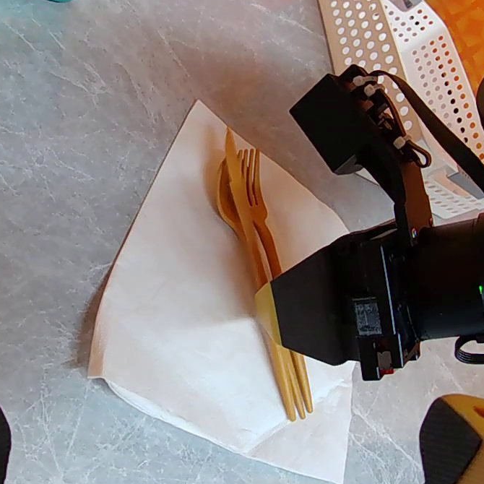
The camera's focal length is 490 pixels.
1. Pick the napkin seen at (178, 347) as your reference: is the white perforated basket seen at (377, 22) to the left or to the right in the frame?
Right.
2. In the camera's frame, what displacement brings the tan fork seen at (248, 157) to where the white perforated basket seen at (377, 22) is? Give left/right, up/down and forward/back. Use m. Roughly is fine.
0.14 metres right, then 0.14 metres up, then 0.10 metres forward.
3. Thinking about the napkin seen at (178, 347), would the white perforated basket seen at (377, 22) need to go farther away from the camera or closer to the camera to end up in the same spot?
Closer.
4. Image-space vertical direction of the white perforated basket seen at (377, 22) relative to the napkin seen at (178, 347): up or down?
Up.
